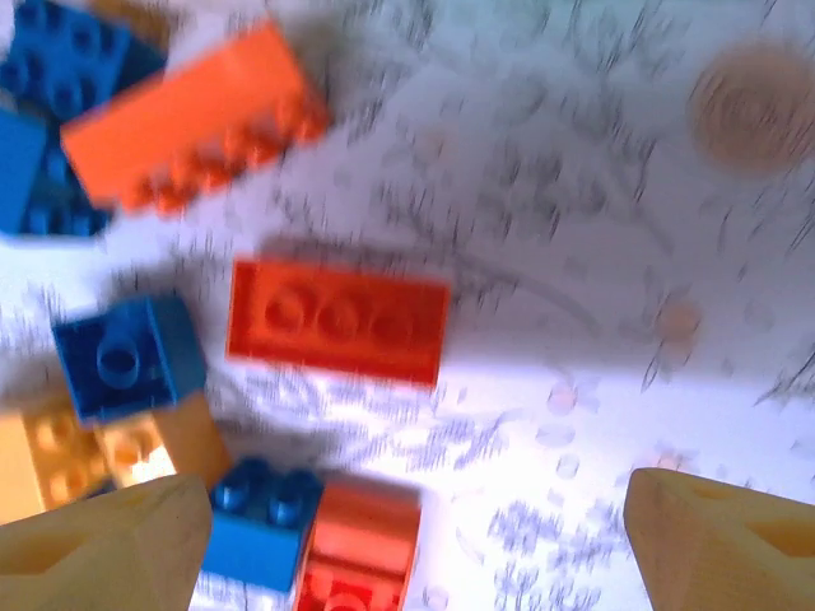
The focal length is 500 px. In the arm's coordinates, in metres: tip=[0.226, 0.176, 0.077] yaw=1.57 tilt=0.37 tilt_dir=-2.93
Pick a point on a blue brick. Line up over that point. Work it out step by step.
Blue brick: at (131, 359)
Where the gripper would land: (431, 399)
Error right in the picture ≈ -0.087 m
Error up in the picture ≈ 0.017 m
Picture right, in the arm's axes = (cos(yaw), sin(yaw)) = (cos(1.57), sin(1.57)) = (0.001, 1.000)
Picture up, in the arm's axes = (-sin(yaw), cos(yaw)) = (-1.000, 0.001)
Move = error right · picture right + error up · picture up = -0.087 · (0.001, 1.000) + 0.017 · (-1.000, 0.001) = (-0.017, -0.087) m
New position = tip + move = (0.226, 0.176) + (-0.017, -0.087) = (0.209, 0.089) m
Distance to move = √((-0.017)² + (-0.087)²) = 0.089 m
Already lined up (within 0.02 m)? 0.089 ≥ 0.02, so no
